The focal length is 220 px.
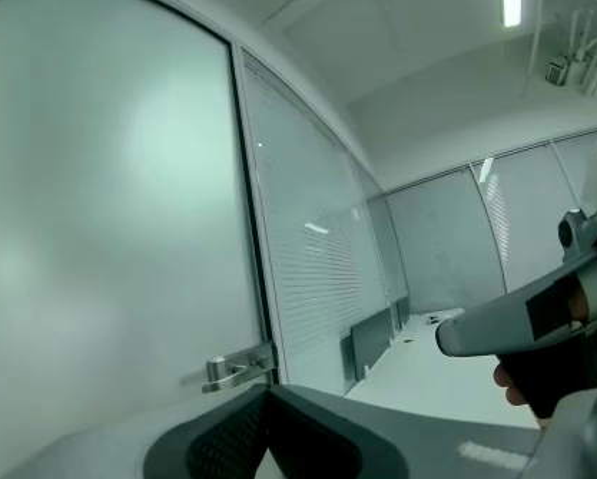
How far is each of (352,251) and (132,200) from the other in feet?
3.345

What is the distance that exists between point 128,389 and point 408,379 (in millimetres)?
909

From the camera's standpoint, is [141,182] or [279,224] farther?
[279,224]

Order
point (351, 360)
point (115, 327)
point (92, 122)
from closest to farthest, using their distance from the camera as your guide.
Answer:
point (115, 327), point (92, 122), point (351, 360)

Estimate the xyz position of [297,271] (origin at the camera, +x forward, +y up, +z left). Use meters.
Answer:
(0.681, -0.101, 0.003)

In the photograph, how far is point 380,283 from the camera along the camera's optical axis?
4.667 feet

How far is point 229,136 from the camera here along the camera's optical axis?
2.101 feet

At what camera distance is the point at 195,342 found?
1.130 feet

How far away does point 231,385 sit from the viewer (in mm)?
342

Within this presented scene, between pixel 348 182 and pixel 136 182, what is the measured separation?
4.482 feet

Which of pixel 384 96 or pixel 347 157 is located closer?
pixel 347 157

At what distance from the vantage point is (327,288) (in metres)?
0.812

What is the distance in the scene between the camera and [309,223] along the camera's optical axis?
85.4cm

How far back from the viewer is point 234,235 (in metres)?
0.524

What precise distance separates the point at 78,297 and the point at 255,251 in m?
0.413

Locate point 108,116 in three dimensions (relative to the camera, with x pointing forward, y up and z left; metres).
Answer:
(0.328, 0.279, 0.374)

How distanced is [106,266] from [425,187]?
294.5cm

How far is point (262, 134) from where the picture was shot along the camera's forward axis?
790 mm

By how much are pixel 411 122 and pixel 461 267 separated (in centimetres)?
188.7

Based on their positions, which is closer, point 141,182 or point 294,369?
point 141,182

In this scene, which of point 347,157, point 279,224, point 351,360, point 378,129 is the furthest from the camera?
point 378,129

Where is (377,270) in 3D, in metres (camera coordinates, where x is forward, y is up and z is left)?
(1.442, -0.196, -0.535)

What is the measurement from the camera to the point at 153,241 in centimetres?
34.5
